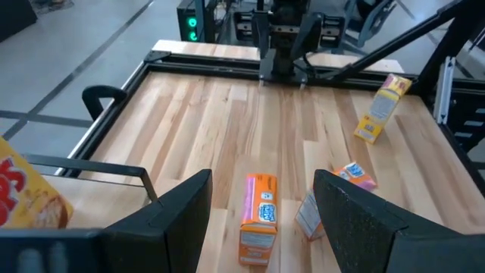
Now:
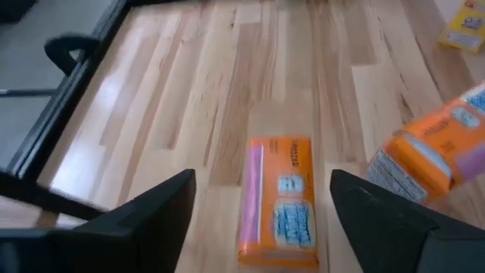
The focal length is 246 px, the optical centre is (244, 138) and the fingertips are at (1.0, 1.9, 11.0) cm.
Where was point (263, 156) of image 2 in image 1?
[254, 182]
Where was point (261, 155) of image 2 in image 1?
[253, 181]
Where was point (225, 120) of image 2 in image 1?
[218, 164]
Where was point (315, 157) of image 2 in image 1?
[278, 192]
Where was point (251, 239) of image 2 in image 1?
[248, 217]
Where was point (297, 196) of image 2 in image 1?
[269, 202]
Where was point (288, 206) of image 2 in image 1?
[265, 205]
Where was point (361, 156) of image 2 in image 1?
[303, 198]
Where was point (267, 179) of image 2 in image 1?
[256, 192]
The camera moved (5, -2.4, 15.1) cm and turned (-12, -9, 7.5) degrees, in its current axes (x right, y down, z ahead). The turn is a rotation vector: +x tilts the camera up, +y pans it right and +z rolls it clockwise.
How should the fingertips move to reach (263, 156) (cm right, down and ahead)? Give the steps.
In image 1: (254, 182)
Lens distortion: small
Without the rotation = (254, 182) rotated by (12, 9, -7.5) degrees = (295, 126)
Disparity in x = 295 - 263 = 32 px
Pixels from centre = 295 - 244 = 51 px
Depth = (focal length * move right - pixels from centre * move ahead) / disparity = (246 * 5 - 51 * 15.1) / 32 = (1230 - 770.1) / 32 = 459.9 / 32 = 14.4 cm
Right of the camera = (x - centre x) * depth / focal length = (263 - 244) * 14.4 / 246 = 1.1 cm
Down from the camera = (y - centre y) * depth / focal length = (156 - 138) * 14.4 / 246 = 1.1 cm
Offset = (right, down, depth) - fingertips = (1.1, 1.1, 14.4) - (1.0, 1.9, 11.0) = (0.1, -0.8, 3.4) cm
Would closing now pinch that exact spot? no
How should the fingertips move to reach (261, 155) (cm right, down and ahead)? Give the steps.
In image 1: (253, 181)
Lens distortion: small
Without the rotation = (253, 181) rotated by (12, 9, -7.5) degrees = (294, 125)
Disparity in x = 294 - 261 = 33 px
Pixels from centre = 294 - 244 = 50 px
Depth = (focal length * move right - pixels from centre * move ahead) / disparity = (246 * 5 - 50 * 15.1) / 33 = (1230 - 755) / 33 = 475 / 33 = 14.4 cm
Right of the camera = (x - centre x) * depth / focal length = (261 - 244) * 14.4 / 246 = 1.0 cm
Down from the camera = (y - centre y) * depth / focal length = (155 - 138) * 14.4 / 246 = 1.0 cm
Offset = (right, down, depth) - fingertips = (1.0, 1.0, 14.4) - (1.0, 1.9, 11.0) = (0.0, -0.9, 3.4) cm
Would closing now pinch that exact spot? no
